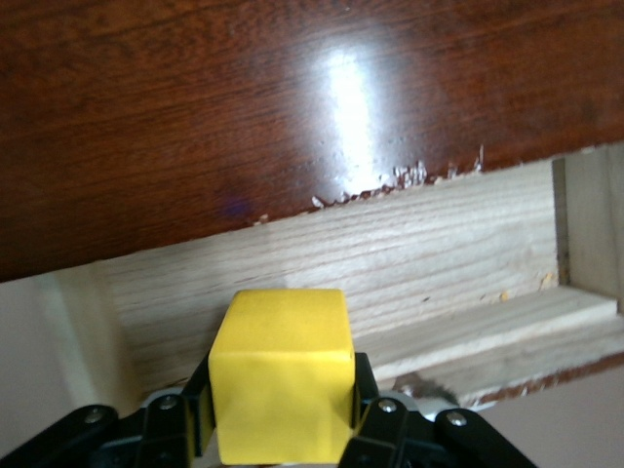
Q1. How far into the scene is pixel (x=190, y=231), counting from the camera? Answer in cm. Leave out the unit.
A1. 13.7

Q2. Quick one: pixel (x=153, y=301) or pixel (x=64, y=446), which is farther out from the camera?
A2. pixel (x=153, y=301)

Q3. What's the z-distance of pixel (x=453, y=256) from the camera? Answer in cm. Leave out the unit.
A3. 25.5

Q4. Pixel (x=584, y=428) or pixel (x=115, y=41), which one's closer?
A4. pixel (x=115, y=41)

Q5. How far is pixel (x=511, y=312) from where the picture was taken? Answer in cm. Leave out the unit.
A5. 24.9

